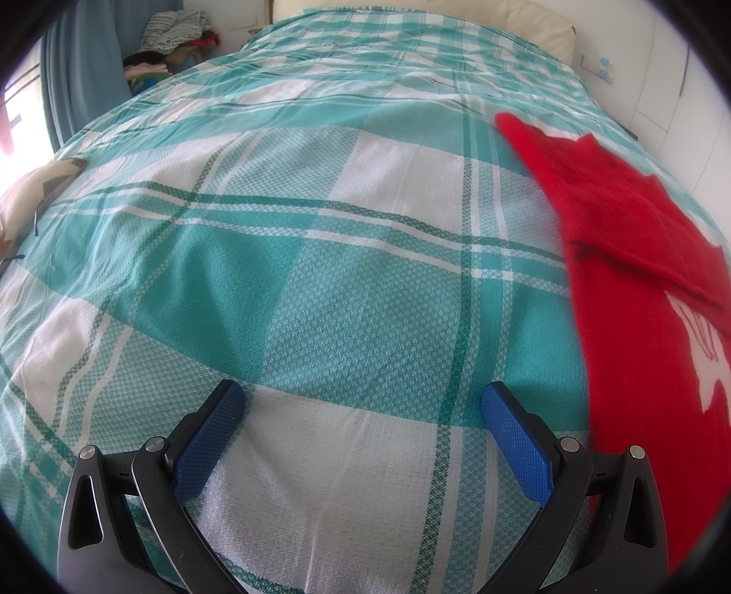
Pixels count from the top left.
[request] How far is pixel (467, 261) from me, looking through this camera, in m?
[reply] 0.126 meters.
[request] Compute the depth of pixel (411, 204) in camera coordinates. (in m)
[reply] 0.146 meters.
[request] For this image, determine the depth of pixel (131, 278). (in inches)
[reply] 4.4 inches.
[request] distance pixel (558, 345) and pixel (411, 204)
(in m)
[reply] 0.104 meters.
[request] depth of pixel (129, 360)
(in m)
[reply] 0.095 meters.
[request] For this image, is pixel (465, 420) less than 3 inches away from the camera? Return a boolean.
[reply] False
